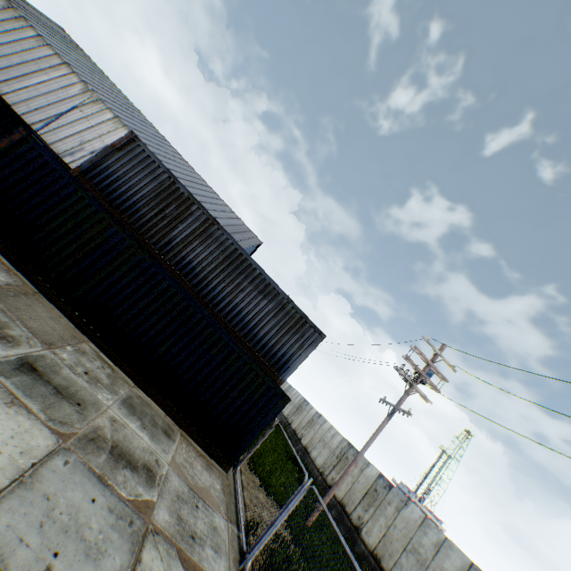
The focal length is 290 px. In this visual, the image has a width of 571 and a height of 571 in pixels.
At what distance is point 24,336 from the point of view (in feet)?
20.3

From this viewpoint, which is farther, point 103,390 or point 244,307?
point 244,307

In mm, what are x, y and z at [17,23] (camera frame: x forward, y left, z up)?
(34812, 32691, 31930)

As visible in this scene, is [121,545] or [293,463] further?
[293,463]

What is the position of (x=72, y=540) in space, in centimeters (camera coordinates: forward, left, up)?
(364, 272, -325)

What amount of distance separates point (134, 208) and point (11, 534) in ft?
36.0

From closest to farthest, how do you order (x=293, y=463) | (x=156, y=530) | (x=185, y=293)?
(x=156, y=530), (x=185, y=293), (x=293, y=463)

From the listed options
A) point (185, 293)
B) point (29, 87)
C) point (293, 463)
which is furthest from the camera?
point (29, 87)

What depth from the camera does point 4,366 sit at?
5.03 meters

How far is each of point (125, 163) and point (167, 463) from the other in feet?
37.2

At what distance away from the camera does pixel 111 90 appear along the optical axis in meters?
43.4

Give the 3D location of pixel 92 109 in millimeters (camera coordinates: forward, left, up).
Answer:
(35500, 24018, 21910)

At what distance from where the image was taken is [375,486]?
15711 mm

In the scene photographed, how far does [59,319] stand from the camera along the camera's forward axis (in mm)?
8109

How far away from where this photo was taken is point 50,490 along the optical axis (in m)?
3.93

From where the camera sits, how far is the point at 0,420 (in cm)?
414

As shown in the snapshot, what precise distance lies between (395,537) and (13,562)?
15.1 m

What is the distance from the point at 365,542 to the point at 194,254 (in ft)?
51.6

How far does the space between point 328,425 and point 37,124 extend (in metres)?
44.8

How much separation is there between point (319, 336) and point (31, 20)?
55348mm

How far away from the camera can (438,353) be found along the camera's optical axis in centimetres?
1330

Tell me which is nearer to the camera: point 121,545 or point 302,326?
point 121,545

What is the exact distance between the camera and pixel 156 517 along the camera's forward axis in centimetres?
512
